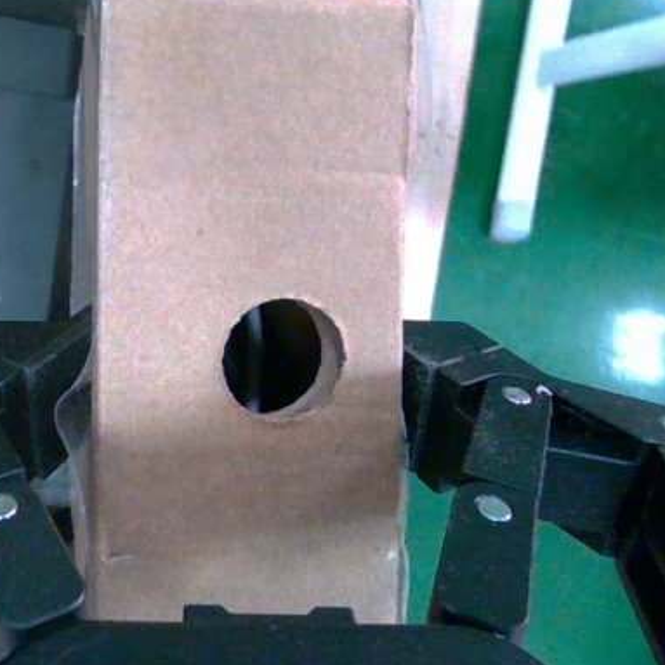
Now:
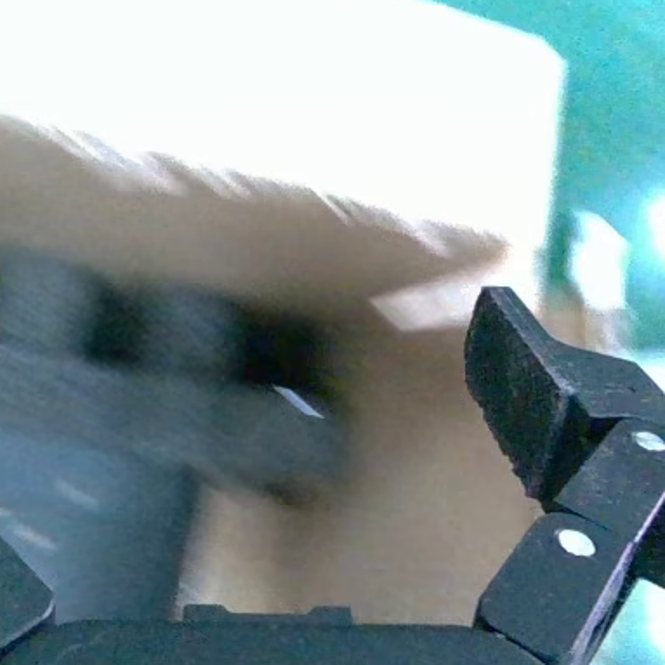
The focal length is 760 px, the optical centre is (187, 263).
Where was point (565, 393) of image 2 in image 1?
on the gripper
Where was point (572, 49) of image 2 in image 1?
out of view
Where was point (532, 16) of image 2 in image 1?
out of view
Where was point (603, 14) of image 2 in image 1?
out of view
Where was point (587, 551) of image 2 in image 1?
on the gripper
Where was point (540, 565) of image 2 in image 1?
on the gripper
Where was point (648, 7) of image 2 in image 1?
out of view
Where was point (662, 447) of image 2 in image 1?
on the gripper
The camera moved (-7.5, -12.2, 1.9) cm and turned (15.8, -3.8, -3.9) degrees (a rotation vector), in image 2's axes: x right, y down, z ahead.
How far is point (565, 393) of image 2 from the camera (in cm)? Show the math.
In image 1: it moves with the camera, so can't triangulate
Depth by eye ~ 11.3 cm
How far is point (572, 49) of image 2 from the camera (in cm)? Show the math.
In image 1: out of view, so can't triangulate
Depth by eye ~ 44.8 cm
